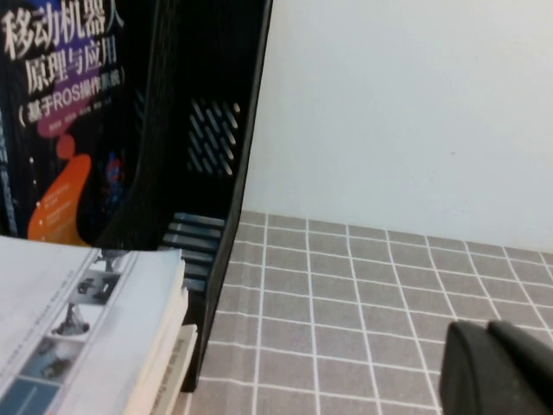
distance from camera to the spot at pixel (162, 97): 0.487 meters
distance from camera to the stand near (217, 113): 0.560 meters
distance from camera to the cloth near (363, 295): 0.534 meters
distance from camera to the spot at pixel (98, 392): 0.239 meters
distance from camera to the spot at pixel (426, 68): 0.560 meters
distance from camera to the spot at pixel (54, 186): 0.416 meters
